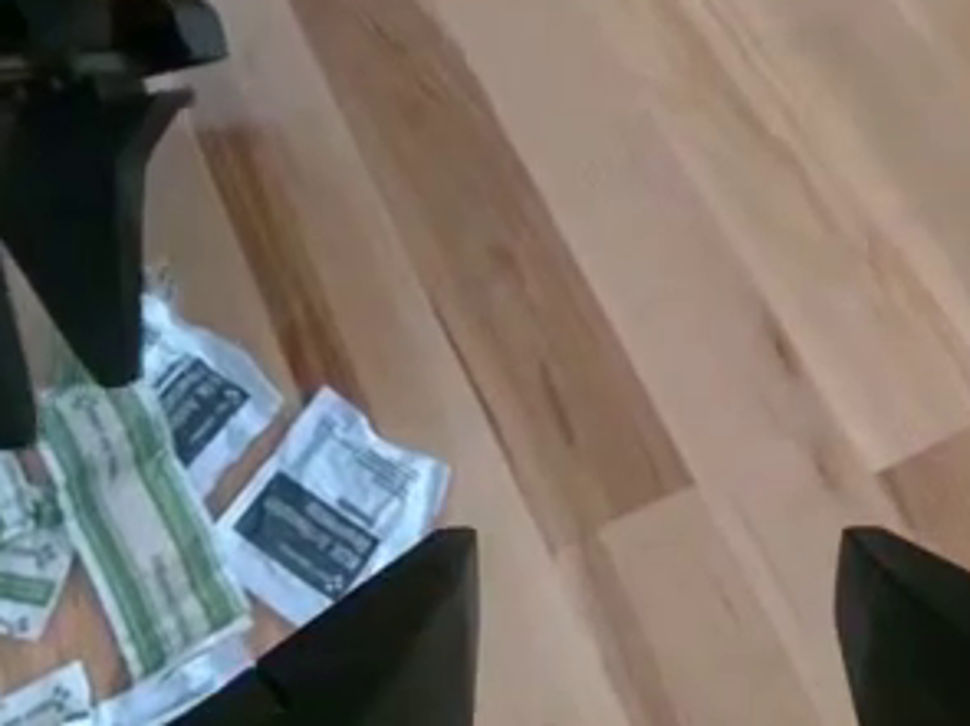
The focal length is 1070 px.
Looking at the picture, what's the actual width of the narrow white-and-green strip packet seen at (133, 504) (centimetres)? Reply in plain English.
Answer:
The physical width of the narrow white-and-green strip packet seen at (133, 504) comes out to 3.4 cm.
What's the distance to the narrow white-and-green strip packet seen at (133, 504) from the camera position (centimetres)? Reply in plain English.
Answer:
The range from the camera to the narrow white-and-green strip packet seen at (133, 504) is 28.7 cm.
